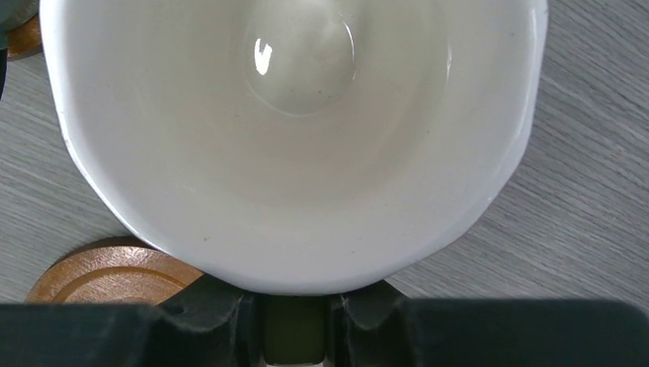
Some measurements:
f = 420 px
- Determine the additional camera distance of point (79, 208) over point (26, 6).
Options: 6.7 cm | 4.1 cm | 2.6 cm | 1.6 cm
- 4.1 cm
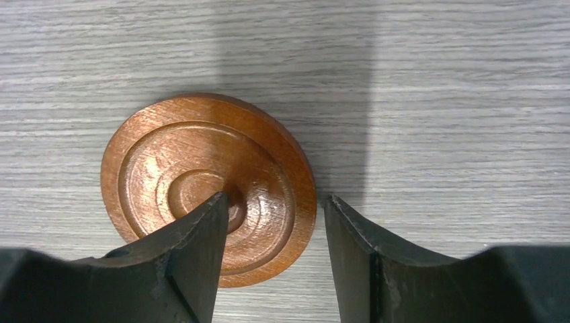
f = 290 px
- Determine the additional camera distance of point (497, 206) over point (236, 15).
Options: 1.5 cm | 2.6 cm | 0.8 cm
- 2.6 cm
